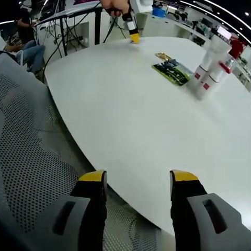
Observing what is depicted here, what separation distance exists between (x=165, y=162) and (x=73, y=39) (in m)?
2.659

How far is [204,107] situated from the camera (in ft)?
0.846

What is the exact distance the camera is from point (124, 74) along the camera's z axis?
27.3cm

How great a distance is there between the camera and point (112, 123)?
0.204m

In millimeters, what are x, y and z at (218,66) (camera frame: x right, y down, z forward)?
(230, -153, 175)

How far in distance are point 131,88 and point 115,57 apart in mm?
156

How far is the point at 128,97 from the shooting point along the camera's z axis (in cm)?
23.7

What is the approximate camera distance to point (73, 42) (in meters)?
1.663

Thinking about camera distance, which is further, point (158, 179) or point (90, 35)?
point (90, 35)

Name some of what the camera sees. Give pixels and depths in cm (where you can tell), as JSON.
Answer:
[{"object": "grey mesh chair", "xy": [6, 146]}, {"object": "green sachet", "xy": [170, 70], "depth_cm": 30.7}, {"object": "red-labelled white bottles", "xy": [212, 78], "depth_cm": 19.6}]

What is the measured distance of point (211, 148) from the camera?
201 mm

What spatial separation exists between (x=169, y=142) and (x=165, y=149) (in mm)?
16

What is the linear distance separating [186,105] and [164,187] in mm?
202

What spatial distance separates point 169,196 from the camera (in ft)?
0.495

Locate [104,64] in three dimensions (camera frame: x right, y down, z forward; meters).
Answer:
(-0.067, -0.180, 0.287)

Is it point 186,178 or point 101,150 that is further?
point 101,150

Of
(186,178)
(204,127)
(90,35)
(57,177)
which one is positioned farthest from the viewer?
(90,35)

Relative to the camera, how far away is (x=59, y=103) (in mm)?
211
